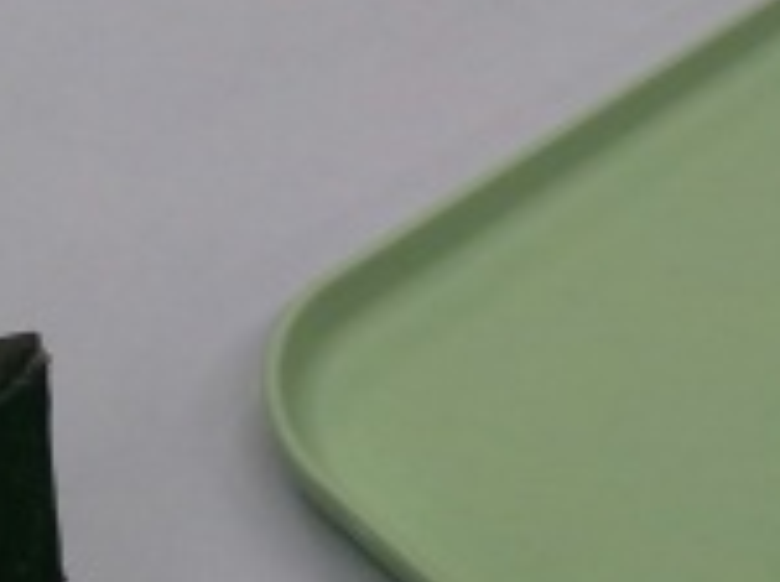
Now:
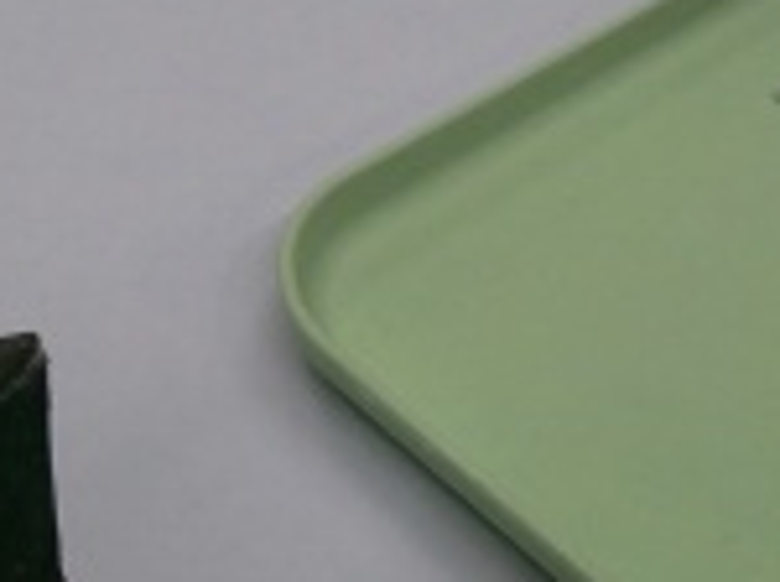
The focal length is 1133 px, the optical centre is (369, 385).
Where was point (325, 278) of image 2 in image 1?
[312, 391]
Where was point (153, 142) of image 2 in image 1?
[126, 234]
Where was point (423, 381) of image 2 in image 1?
[419, 502]
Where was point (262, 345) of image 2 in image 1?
[246, 462]
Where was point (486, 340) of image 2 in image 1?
[483, 453]
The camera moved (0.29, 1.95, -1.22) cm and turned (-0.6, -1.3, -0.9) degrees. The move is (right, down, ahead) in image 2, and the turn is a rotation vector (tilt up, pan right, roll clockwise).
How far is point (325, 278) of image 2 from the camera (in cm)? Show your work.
Match in image 1: (312, 391)
Lens distortion: small
With the camera's turn undone = (312, 391) rotated by (0.6, 1.3, 0.9) degrees = (338, 378)
Shift in y = 378 - 278 = 100 px
Pixels from centre = 378 - 385 = -7 px
Depth = (focal length * move down - pixels from centre * move ahead) / shift = (1133 * 1.95 - (-7) * (-1.22)) / 100 = (2209.35 - 8.54) / 100 = 2200.81 / 100 = 22.0 cm
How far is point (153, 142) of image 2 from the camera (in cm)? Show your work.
Match in image 1: (126, 234)
Lens distortion: small
With the camera's turn undone = (126, 234) rotated by (0.6, 1.3, 0.9) degrees = (155, 219)
Shift in y = 219 - 142 = 77 px
Pixels from centre = 219 - 385 = -166 px
Depth = (focal length * move down - pixels from centre * move ahead) / shift = (1133 * 1.95 - (-166) * (-1.22)) / 77 = (2209.35 - 202.52) / 77 = 2006.83 / 77 = 26.1 cm
